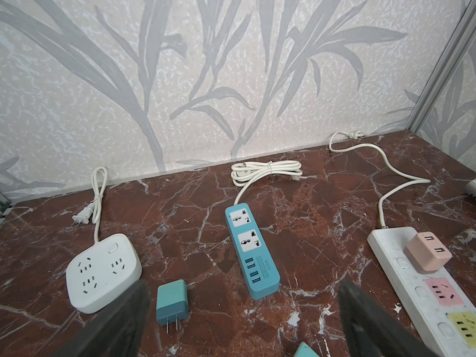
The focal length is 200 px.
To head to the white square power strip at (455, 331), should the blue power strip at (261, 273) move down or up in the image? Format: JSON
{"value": "down"}

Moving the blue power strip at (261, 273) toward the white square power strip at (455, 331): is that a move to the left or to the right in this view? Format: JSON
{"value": "right"}

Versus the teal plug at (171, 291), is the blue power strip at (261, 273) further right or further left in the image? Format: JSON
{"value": "right"}

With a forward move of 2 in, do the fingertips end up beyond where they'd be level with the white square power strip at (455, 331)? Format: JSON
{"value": false}

